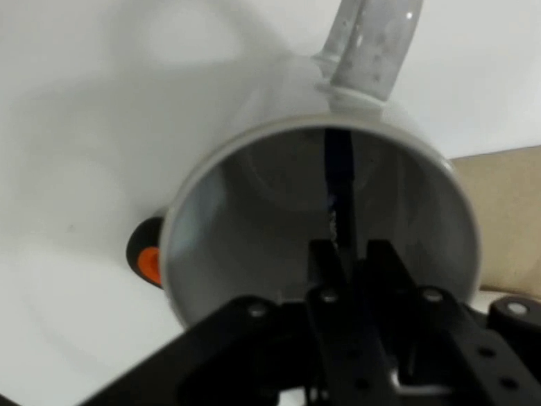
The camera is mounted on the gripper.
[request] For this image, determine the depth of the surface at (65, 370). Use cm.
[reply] 31.4 centimeters.
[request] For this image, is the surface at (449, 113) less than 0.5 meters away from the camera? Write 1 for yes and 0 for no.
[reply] 1
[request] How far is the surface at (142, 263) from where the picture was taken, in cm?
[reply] 24.0 centimeters.
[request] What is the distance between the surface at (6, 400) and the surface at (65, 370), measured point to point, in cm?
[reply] 121.5 centimeters.
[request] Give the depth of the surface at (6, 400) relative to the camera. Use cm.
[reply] 130.6 centimeters.
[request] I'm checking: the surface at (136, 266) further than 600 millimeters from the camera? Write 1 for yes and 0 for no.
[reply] 0
